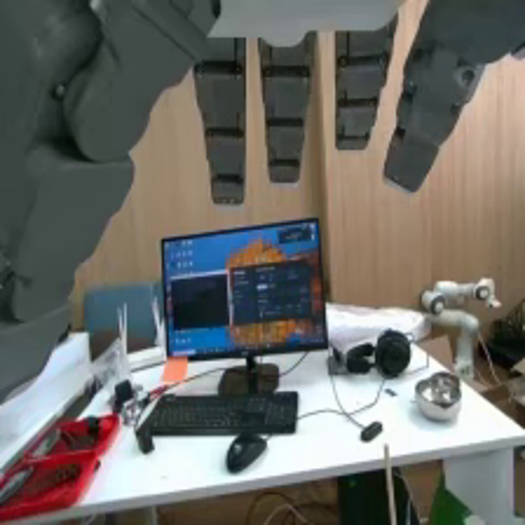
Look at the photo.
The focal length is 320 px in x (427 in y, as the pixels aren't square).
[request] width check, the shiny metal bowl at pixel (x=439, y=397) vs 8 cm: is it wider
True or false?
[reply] true
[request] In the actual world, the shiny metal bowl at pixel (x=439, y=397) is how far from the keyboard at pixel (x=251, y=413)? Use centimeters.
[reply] 49.4
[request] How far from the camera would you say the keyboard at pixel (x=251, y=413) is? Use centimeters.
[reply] 90.5
